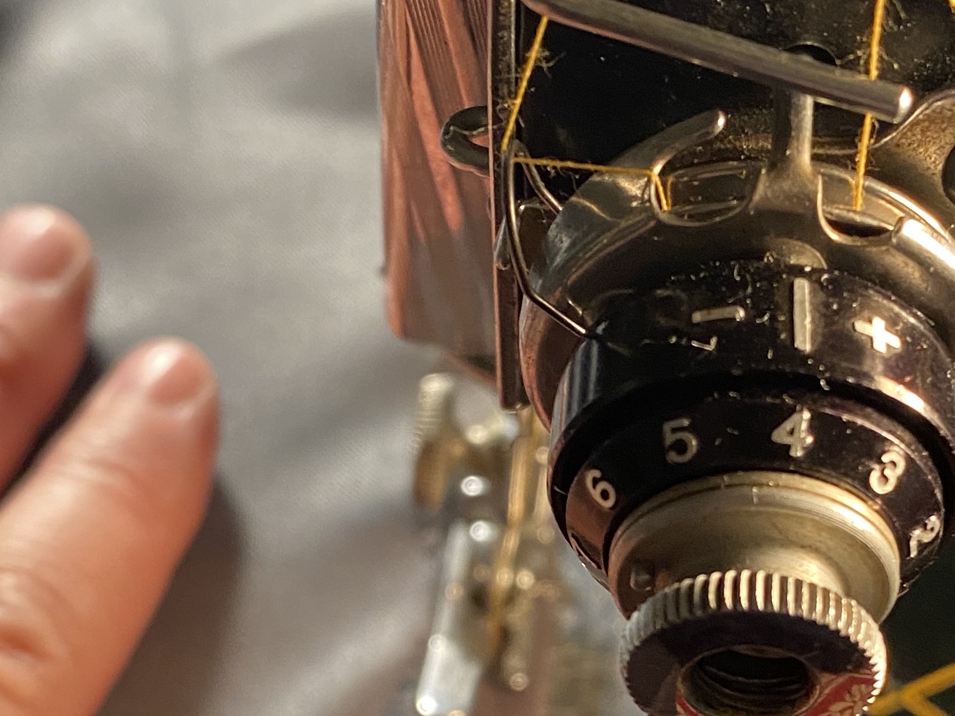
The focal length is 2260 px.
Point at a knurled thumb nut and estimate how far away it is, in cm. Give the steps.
Pixel: (752, 658)
Edges: (622, 653), (884, 663)
Size in the image = √((884 - 622)² + (663 - 653)²) = 262 px
Actual size ≈ 1.7 cm
Depth = focal length · actual size / size in the image = 2260 · 1.7 / 262 = 14.7 cm
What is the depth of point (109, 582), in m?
0.217
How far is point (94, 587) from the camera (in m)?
0.215
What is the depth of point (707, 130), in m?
0.150
